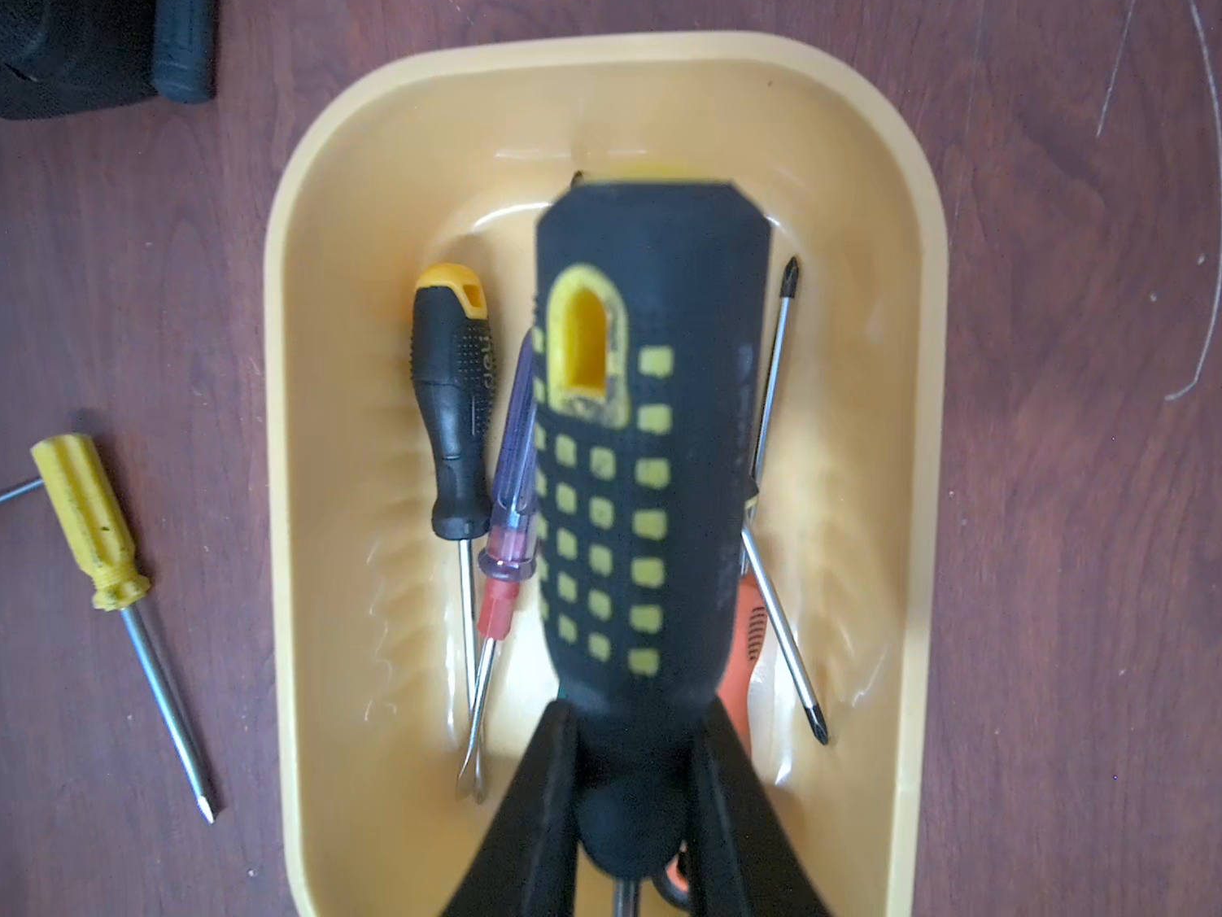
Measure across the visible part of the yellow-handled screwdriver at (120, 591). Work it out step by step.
True size ≈ 16.3 cm
Opposite edges: (57, 436), (214, 819)
Size in pixels = √((214 - 57)² + (819 - 436)²) = 414 px
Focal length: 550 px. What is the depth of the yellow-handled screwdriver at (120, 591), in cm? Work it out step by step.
Distance = focal length · true size / size in pixels = 550 · 16.3 / 414 = 21.7 cm
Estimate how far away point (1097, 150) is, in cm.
17.3
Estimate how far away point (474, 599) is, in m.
0.203
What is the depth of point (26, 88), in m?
0.190
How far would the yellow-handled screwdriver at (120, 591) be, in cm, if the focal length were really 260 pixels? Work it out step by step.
Distance = focal length · true size / size in pixels = 260 · 16.3 / 414 = 10.2 cm
